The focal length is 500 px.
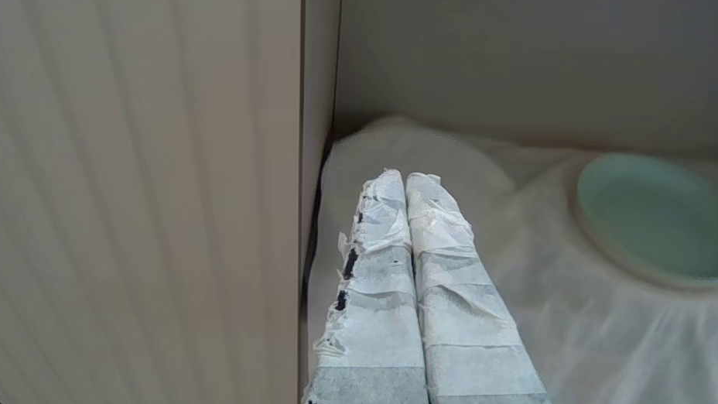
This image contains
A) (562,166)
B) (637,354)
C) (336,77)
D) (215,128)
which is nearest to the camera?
(215,128)

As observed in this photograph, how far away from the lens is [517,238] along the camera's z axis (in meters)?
0.562

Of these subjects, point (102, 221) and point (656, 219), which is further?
point (656, 219)

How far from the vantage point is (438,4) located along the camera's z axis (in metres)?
0.641

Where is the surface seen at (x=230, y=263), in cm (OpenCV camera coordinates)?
(-10.9, 5.3, 43.5)

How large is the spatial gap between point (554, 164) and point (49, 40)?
0.579 metres

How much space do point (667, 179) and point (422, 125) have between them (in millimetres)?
330

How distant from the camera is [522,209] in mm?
597

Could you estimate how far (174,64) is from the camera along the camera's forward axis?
1.042 ft

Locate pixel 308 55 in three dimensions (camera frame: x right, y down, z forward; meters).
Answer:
(-0.032, -0.093, 0.327)

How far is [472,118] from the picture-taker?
29.38 inches

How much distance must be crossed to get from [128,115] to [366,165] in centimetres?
31.9

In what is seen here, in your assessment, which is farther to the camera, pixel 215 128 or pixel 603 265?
pixel 603 265

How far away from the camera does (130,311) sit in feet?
1.619

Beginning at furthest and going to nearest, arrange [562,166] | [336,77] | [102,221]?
[336,77] > [562,166] > [102,221]

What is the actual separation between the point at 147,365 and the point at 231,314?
157 mm

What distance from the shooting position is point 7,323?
523 millimetres

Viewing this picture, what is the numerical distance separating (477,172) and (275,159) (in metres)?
0.354

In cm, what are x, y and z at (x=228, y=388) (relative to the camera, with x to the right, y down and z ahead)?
(-15.1, 21.8, 58.4)

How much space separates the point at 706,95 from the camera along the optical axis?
694 millimetres

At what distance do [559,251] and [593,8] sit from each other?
31.2 centimetres

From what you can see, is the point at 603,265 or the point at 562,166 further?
the point at 562,166

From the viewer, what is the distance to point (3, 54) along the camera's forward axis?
322 mm
